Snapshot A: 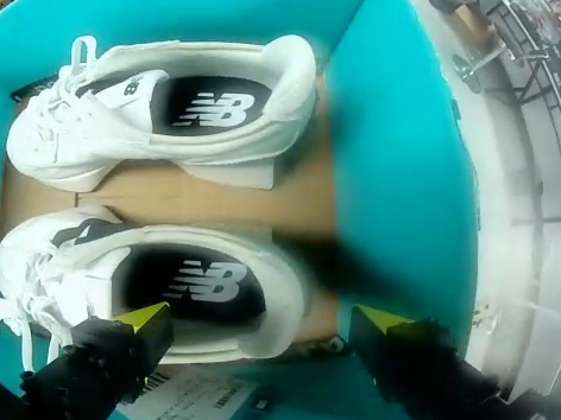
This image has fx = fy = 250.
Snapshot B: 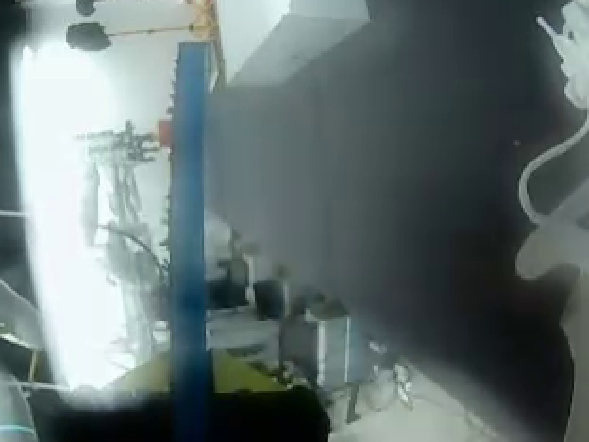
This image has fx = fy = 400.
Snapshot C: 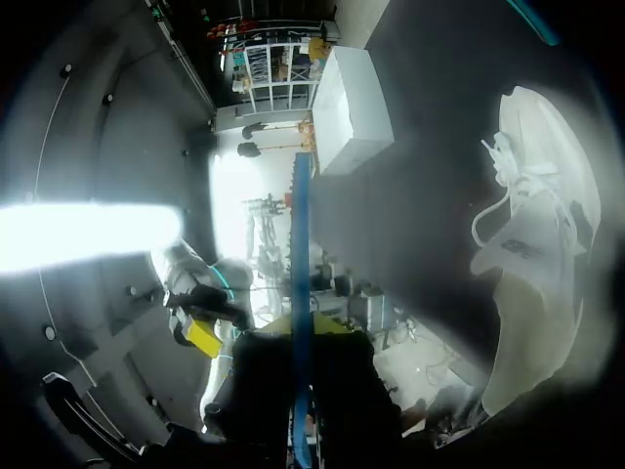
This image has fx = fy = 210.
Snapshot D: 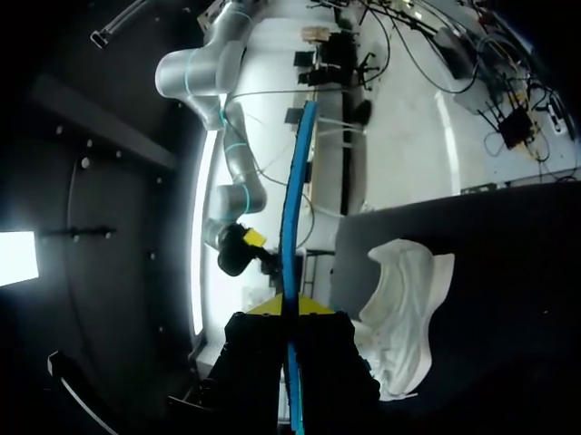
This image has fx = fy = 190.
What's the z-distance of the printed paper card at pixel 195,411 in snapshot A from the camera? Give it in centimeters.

It's 10.2 cm away.

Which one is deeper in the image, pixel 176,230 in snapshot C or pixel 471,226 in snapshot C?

Looks like pixel 176,230 in snapshot C.

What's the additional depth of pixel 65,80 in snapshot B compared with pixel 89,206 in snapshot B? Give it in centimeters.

Pixel 65,80 in snapshot B is 247.9 cm farther back.

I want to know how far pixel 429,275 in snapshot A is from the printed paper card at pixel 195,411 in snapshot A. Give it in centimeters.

~14.6 cm

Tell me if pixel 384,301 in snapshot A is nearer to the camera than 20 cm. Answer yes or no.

yes

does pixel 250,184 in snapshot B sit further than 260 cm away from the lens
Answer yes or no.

no

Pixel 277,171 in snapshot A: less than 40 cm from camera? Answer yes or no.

yes

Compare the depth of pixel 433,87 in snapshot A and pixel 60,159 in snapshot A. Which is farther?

Pixel 60,159 in snapshot A is the more distant one.

